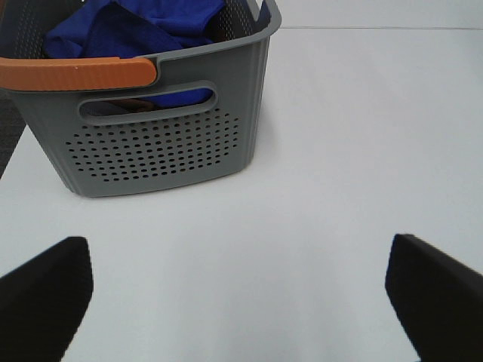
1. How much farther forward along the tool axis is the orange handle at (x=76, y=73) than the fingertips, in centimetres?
Looks like 19.6 cm.
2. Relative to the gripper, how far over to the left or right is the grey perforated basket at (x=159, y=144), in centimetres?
Approximately 7.8 cm left.
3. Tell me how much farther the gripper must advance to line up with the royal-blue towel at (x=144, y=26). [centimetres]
37.3 cm forward.
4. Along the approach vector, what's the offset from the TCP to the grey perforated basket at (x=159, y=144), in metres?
0.259 m ahead.
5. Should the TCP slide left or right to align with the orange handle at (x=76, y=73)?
Left, judging by the image.
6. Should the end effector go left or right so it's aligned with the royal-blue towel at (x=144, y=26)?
Easy: left.
